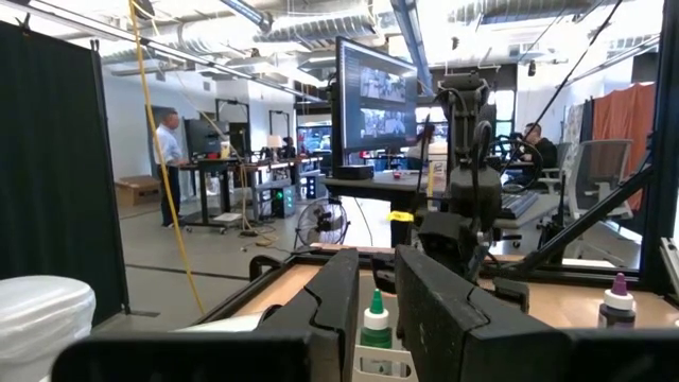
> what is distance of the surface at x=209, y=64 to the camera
474.4 cm or so.
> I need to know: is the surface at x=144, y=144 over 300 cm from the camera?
Yes.
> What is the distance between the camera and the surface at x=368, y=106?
Somewhere near 137.1 cm.
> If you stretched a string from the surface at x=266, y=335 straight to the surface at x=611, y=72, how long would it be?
Just about 533.2 cm.
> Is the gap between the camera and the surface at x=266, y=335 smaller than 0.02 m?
No.
